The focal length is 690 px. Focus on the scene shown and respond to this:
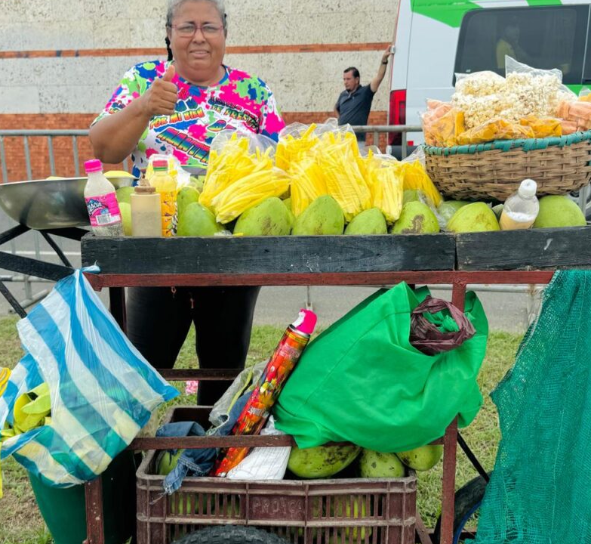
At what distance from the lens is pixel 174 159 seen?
215 centimetres

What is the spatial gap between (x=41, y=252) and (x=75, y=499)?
533 cm

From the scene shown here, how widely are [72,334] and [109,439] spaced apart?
280 mm

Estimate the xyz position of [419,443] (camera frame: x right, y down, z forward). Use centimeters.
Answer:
(32, 45, 178)

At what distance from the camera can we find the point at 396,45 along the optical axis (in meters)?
7.64

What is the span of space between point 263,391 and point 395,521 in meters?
0.49

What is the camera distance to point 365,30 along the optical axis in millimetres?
11254

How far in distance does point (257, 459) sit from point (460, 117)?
3.53 feet

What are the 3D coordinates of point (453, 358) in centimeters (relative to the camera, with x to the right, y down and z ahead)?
(41, 22, 177)

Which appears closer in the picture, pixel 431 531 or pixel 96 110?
pixel 431 531

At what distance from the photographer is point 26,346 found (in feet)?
5.54

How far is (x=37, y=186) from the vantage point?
1.85m

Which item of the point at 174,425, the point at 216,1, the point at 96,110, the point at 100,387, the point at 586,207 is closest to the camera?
the point at 100,387

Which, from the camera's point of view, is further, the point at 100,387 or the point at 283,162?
the point at 283,162

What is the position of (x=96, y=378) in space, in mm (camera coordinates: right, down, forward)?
(-491, 261, 1694)

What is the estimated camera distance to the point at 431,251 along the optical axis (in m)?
1.74

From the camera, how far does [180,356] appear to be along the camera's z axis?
13.5ft

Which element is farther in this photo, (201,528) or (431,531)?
(431,531)

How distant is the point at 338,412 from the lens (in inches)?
68.8

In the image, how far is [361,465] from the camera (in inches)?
75.0

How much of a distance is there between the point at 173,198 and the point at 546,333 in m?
1.08

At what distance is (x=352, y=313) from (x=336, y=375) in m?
0.22

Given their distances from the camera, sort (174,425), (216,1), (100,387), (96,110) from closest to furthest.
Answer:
(100,387)
(174,425)
(216,1)
(96,110)
